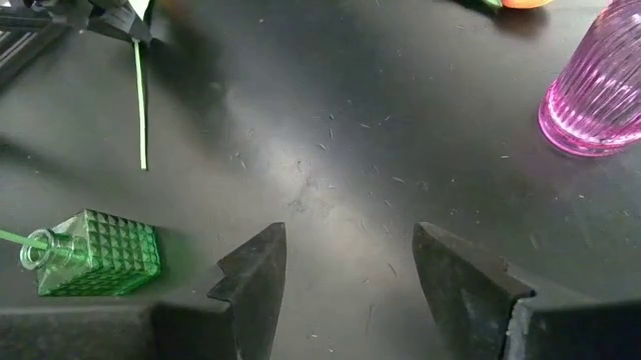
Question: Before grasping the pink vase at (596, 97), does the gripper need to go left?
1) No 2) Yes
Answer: 1)

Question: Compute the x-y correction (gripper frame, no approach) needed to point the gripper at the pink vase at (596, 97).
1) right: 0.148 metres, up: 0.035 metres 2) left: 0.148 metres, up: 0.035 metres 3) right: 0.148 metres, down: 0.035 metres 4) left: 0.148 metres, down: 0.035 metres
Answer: 1)

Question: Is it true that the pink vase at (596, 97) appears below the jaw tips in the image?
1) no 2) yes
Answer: 1)

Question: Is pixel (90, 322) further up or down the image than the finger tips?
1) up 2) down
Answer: 2)

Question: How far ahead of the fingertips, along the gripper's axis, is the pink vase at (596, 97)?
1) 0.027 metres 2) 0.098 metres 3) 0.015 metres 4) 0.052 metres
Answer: 2)

